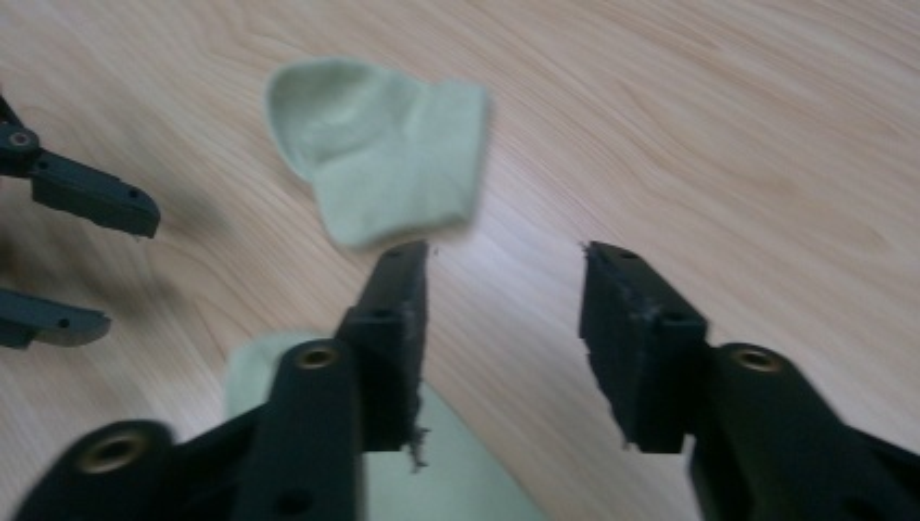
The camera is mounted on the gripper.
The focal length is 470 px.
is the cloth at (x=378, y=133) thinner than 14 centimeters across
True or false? True
